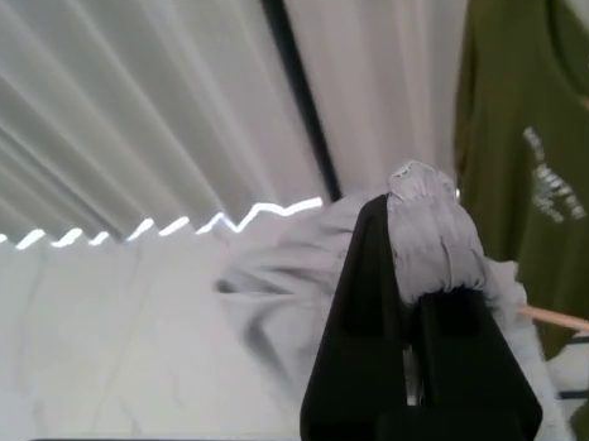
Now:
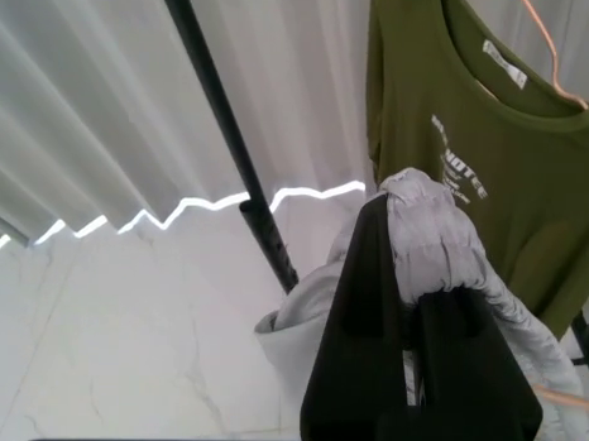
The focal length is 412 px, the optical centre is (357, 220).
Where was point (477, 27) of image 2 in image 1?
[587, 37]
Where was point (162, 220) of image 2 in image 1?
[236, 223]
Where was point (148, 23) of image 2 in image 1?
[233, 37]
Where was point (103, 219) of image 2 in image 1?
[184, 219]
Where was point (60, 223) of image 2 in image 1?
[147, 221]
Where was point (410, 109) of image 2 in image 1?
[497, 122]
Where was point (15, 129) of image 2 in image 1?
[115, 137]
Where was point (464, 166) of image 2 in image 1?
[560, 183]
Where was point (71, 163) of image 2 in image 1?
[159, 168]
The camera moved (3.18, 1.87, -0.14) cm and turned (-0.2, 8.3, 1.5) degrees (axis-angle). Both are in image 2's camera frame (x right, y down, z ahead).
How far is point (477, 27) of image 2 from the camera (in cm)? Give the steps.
In image 1: (587, 37)
Lens distortion: small
With the camera's turn undone = (587, 37) rotated by (0.2, -8.3, -1.5) degrees = (510, 42)
Shift in x = 510 - 477 = 33 px
Pixels from centre = 510 - 357 = 153 px
Depth = (focal length * move right - pixels from centre * move ahead) / shift = (412 * 3.18 - 153 * (-0.14)) / 33 = (1310.16 - (-21.42)) / 33 = 1331.58 / 33 = 40.4 cm
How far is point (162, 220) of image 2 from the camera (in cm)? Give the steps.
In image 1: (236, 223)
Lens distortion: small
With the camera's turn undone = (236, 223) rotated by (0.2, -8.3, -1.5) degrees = (168, 226)
Shift in x = 168 - 162 = 6 px, too small to triangulate
Estimated depth ≈ 152.4 cm
